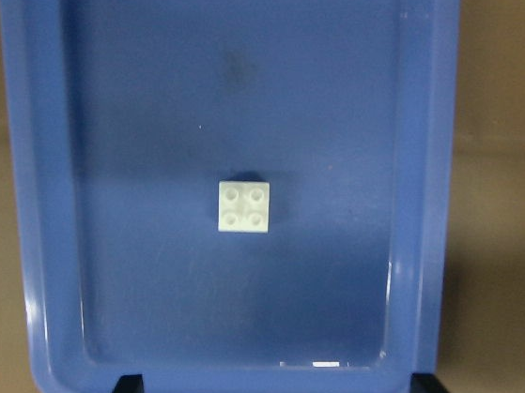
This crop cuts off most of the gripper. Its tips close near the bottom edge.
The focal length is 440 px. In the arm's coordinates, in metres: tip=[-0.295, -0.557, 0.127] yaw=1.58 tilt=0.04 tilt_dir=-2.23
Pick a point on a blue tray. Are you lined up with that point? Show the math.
Blue tray: at (146, 100)
Spot straight below the gripper: (270, 287)
Error right in the image ≈ -0.080 m
Error up in the image ≈ 0.130 m
Image right, in the arm's axes = (cos(yaw), sin(yaw)) = (cos(1.58), sin(1.58)) = (-0.009, 1.000)
Image up, in the arm's axes = (-sin(yaw), cos(yaw)) = (-1.000, -0.009)
Move = error right × image right + error up × image up = -0.080 × (-0.009, 1.000) + 0.130 × (-1.000, -0.009) = (-0.129, -0.081) m
Target = tip + move = (-0.295, -0.557) + (-0.129, -0.081) = (-0.424, -0.638) m
Length of the move = √((-0.129)² + (-0.081)²) = 0.152 m
Lined up (within 0.02 m)? 0.152 ≥ 0.02, so no
